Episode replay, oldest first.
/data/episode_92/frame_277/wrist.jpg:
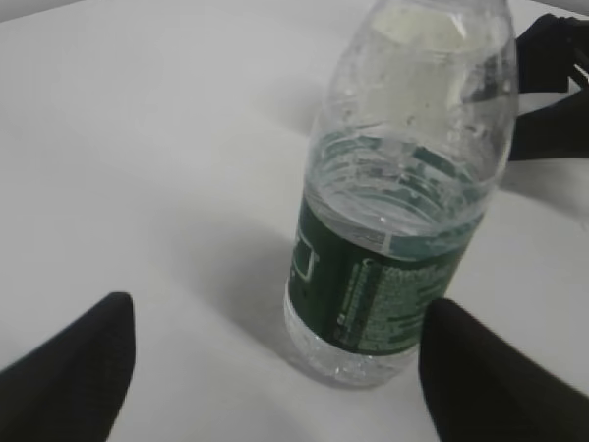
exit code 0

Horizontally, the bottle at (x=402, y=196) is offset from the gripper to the right.
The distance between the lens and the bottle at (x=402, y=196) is 12.6 centimeters.
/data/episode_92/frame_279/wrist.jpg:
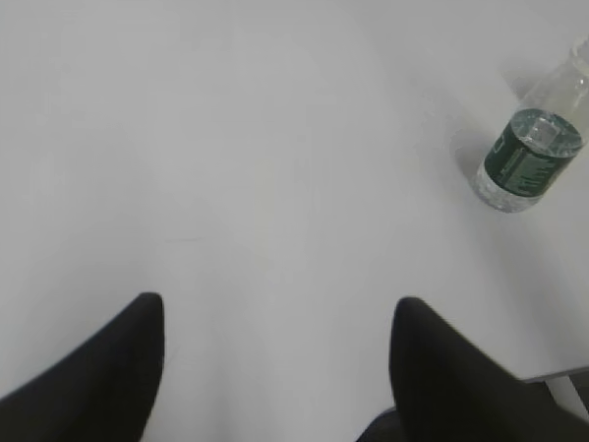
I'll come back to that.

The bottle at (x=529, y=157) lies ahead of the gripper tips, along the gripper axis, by 27.2 centimeters.
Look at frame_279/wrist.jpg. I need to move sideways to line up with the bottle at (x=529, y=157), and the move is 19.7 centimeters right.
